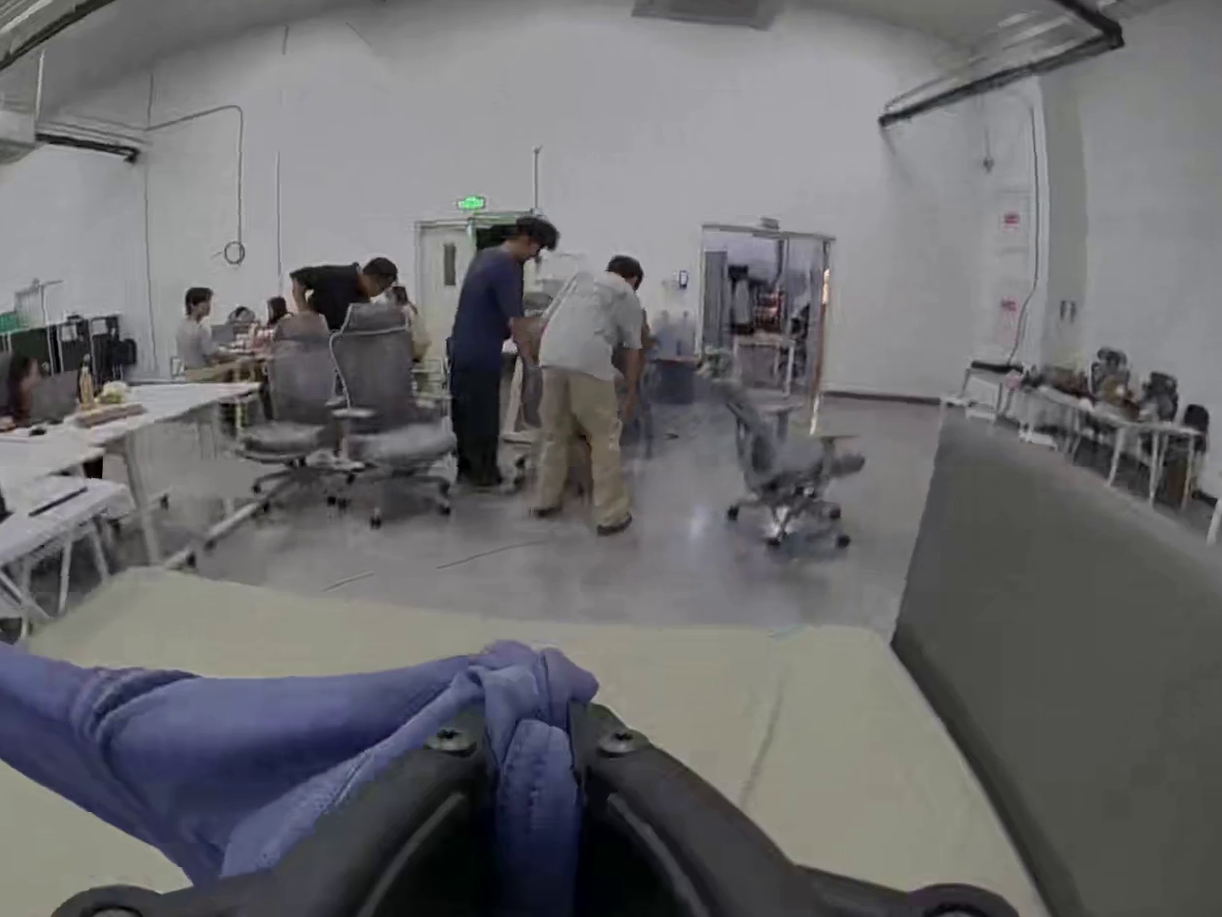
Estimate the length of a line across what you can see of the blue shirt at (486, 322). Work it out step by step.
Physical size ~ 64.8 cm
Edge pixels: (475, 367), (504, 252)
Apparent size = sqrt((504 - 475)**2 + (367 - 252)**2) = 119 px
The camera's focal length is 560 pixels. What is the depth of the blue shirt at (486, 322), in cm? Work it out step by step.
Depth = focal length * physical size / apparent size = 560 * 64.8 / 119 = 304.9 cm
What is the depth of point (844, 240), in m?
5.885
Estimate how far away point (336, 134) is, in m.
6.130
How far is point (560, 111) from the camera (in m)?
5.845
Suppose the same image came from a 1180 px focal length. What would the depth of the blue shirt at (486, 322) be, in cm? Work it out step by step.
Depth = focal length * physical size / apparent size = 1180 * 64.8 / 119 = 642.6 cm
